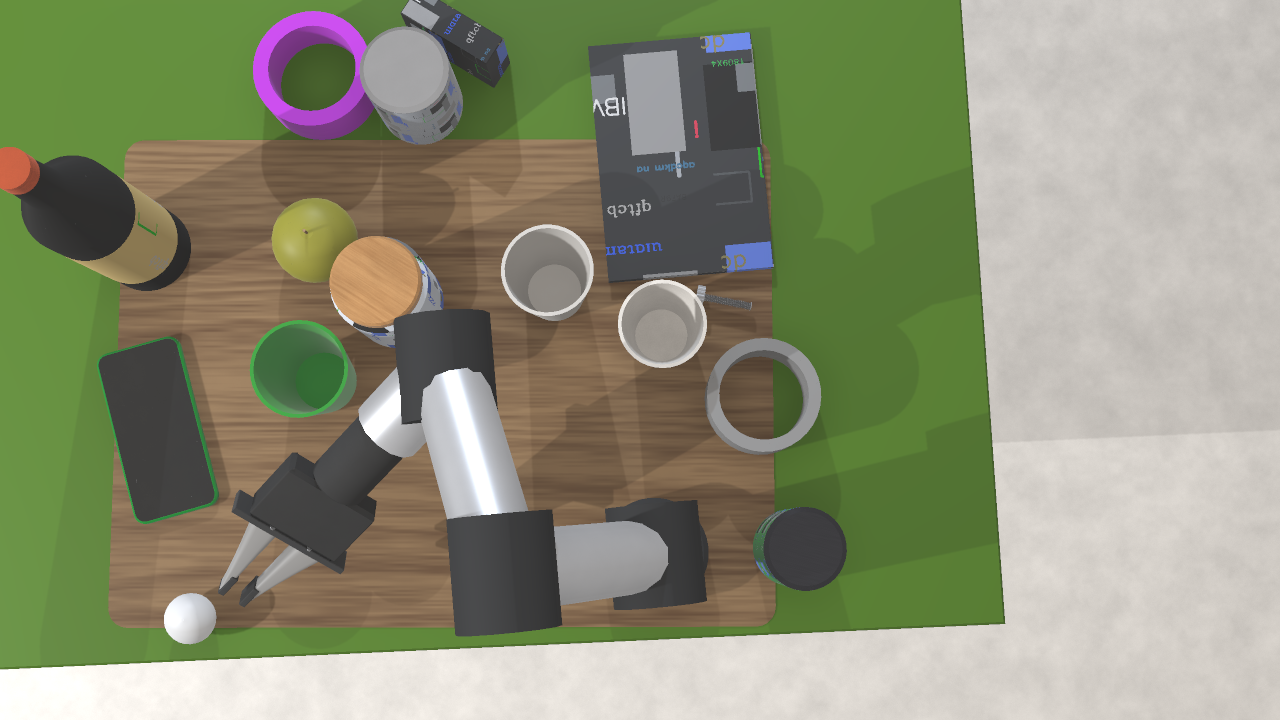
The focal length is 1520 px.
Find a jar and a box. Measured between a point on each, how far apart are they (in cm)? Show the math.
Jar: at (382, 286), depth ≈ 122.1 cm
Box: at (460, 38), depth ≈ 130.2 cm
Offset in the image plane ≈ 22.2 cm
Depth offset = 130.2 - 122.1 = 8.1 cm
Total distance = √(offset in the image plane² + depth offset²) = √(22.2² + 8.1²) = 23.6 cm
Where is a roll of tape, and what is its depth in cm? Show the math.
Pixel: (281, 52)
Opposite edges: (304, 12), (318, 139)
Apparent size = √((318 - 304)² + (139 - 12)²) = 128 px
Actual size ≈ 10.9 cm
Distance from the camera = focal length × actual size / apparent size = 1520 × 10.9 / 128 = 129.4 cm
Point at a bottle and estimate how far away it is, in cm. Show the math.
Pixel: (97, 219)
Opposite edges: (69, 257), (111, 171)
Apparent size = √((111 - 69)² + (257 - 171)²) = 96 px
Actual size ≈ 7.3 cm
Distance from the camera = focal length × actual size / apparent size = 1520 × 7.3 / 96 = 115.6 cm
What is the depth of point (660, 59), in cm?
136.1
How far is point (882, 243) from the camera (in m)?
1.353
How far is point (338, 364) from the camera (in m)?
1.336
